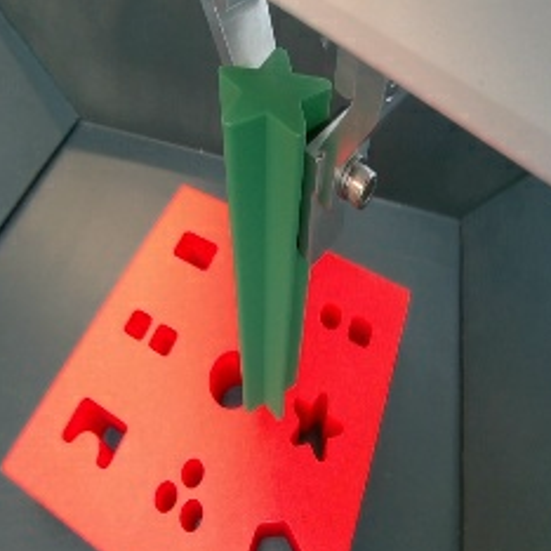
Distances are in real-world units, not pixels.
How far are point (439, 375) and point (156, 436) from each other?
245 millimetres

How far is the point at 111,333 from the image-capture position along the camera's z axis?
0.29m

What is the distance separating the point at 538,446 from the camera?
0.26 metres

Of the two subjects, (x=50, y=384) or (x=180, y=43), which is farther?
(x=180, y=43)

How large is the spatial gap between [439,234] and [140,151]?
36.3 centimetres

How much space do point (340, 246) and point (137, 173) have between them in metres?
0.25

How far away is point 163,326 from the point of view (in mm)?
297

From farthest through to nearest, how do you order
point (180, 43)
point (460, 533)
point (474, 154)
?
point (180, 43)
point (474, 154)
point (460, 533)

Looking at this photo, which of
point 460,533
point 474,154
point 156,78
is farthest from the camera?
point 156,78

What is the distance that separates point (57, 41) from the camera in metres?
0.44

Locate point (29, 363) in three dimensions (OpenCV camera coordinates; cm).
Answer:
(-22.7, 6.1, 33.4)

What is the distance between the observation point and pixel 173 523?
0.23 m

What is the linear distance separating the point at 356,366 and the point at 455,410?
10.7cm

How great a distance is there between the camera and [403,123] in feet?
1.24

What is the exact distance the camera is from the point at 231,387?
315 millimetres

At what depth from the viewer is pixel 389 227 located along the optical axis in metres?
0.41

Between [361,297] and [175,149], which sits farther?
[175,149]

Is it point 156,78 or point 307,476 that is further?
point 156,78

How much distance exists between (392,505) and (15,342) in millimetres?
354

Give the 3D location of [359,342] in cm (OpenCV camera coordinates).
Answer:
(7.1, 4.3, 31.2)

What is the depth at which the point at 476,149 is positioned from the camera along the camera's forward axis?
36.9cm

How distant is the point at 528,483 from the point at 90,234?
431 mm

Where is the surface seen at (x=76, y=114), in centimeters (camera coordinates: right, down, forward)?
(-26.3, -16.0, 48.3)
